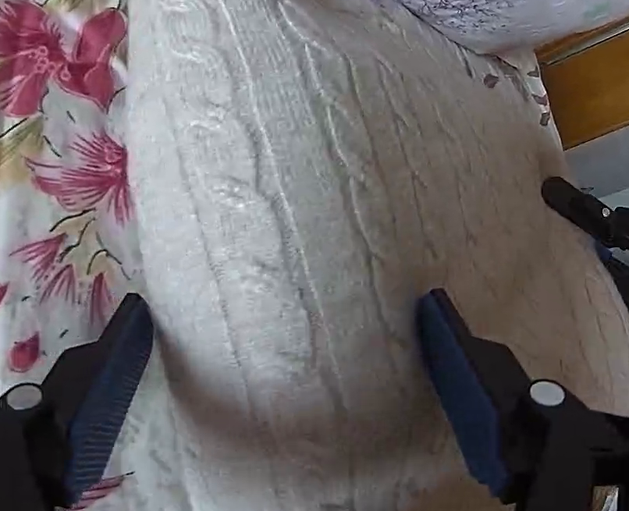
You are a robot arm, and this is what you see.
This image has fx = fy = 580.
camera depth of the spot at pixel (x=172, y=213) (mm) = 119
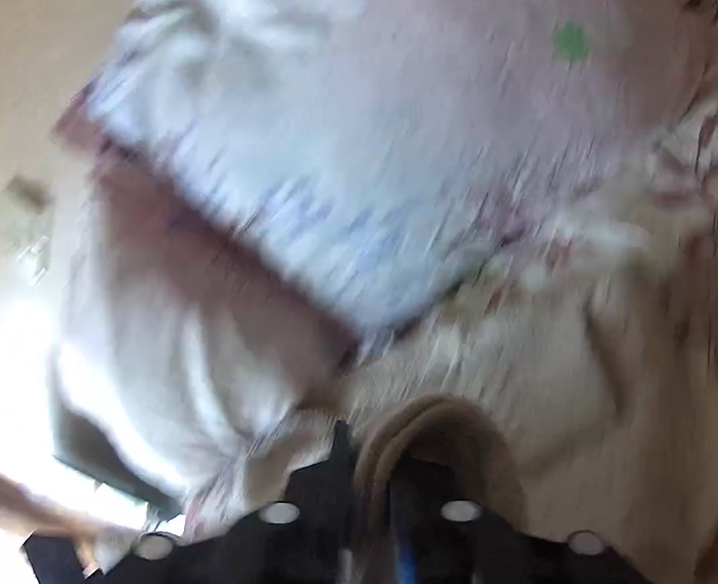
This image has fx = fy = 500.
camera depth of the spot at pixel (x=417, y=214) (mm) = 313
